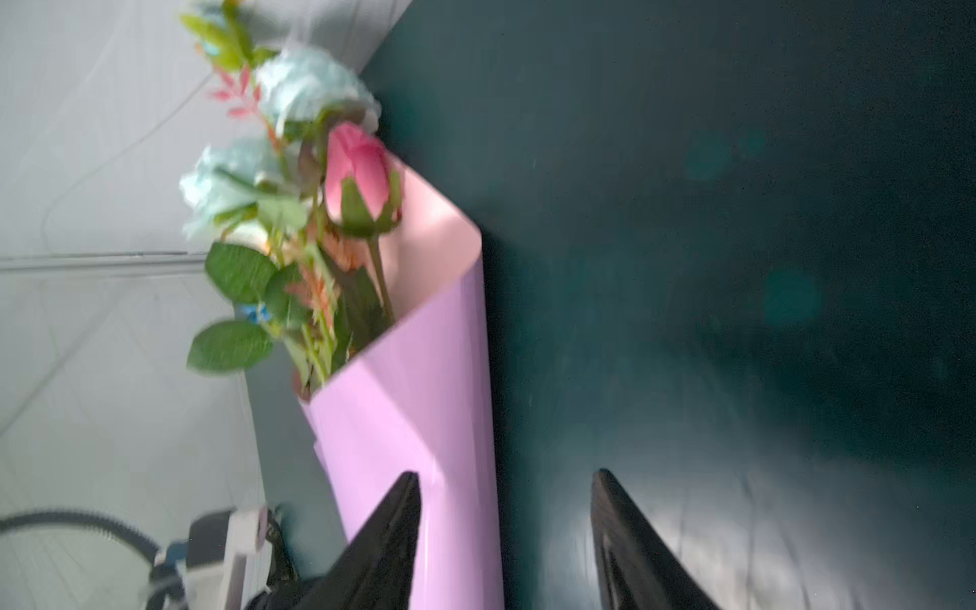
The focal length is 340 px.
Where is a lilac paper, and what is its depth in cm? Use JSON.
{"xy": [401, 414], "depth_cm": 13.9}
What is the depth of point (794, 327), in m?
0.09
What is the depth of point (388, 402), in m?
0.14
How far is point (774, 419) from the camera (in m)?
0.10
